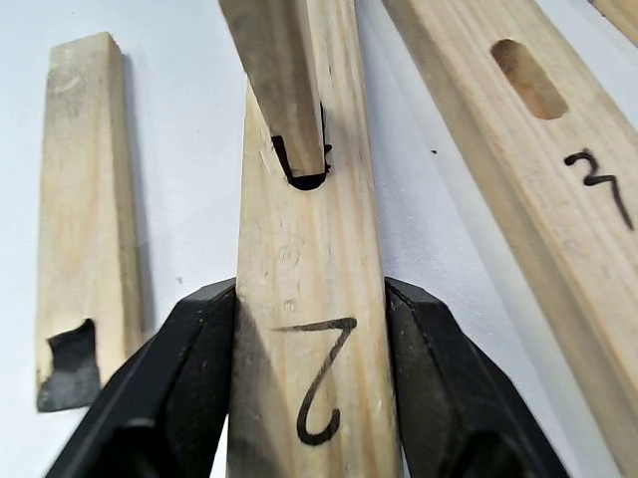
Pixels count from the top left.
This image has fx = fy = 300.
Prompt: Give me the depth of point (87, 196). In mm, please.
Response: 114

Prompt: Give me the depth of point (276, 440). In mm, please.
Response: 73

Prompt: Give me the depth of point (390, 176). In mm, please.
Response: 126

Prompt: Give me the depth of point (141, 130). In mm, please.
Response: 138

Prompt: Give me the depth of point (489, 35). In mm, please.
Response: 119

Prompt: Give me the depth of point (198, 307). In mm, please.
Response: 72

